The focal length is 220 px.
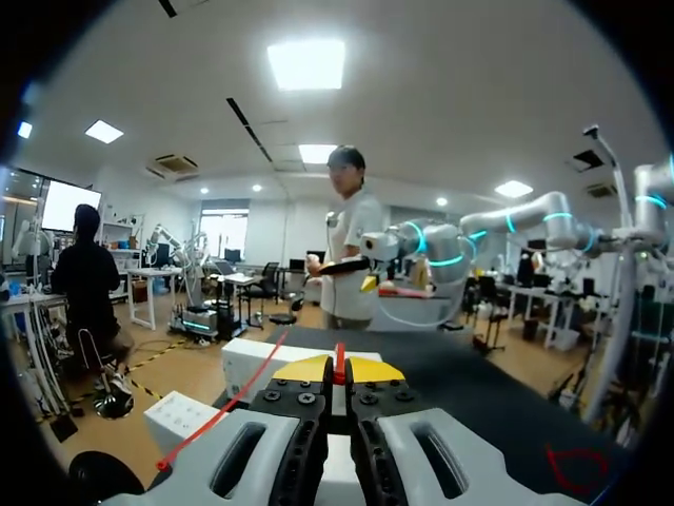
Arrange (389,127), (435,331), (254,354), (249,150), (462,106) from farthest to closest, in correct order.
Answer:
(249,150) → (389,127) → (462,106) → (435,331) → (254,354)

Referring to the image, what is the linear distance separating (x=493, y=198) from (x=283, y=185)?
4.651 meters

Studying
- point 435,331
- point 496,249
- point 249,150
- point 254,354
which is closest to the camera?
point 254,354

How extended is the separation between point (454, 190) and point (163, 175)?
5986 mm

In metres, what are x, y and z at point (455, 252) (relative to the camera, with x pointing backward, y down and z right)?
(-0.560, -0.023, 0.312)

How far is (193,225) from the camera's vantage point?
8.292 ft

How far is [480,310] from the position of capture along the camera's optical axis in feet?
11.856

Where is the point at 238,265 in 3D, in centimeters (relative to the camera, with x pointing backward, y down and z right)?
(-493.6, 10.5, -247.4)

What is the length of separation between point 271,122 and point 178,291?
13.097 ft

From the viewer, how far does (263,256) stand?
4950 millimetres

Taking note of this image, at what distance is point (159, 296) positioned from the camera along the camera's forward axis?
138.36 inches

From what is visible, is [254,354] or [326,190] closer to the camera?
[254,354]

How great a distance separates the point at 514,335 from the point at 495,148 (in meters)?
2.877

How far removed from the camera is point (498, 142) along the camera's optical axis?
203.6 centimetres

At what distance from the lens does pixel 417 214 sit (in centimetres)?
506.0

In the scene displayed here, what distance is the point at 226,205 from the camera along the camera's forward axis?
486.2 centimetres

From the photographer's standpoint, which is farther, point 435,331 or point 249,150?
point 249,150

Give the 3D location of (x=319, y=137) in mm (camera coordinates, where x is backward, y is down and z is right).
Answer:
(-2598, -1611, -295)

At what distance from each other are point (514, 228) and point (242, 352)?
0.938 m

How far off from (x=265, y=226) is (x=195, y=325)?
125.82 inches

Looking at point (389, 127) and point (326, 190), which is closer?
point (389, 127)

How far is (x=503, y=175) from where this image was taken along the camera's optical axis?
2898mm

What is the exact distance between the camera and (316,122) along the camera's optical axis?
88.75 inches
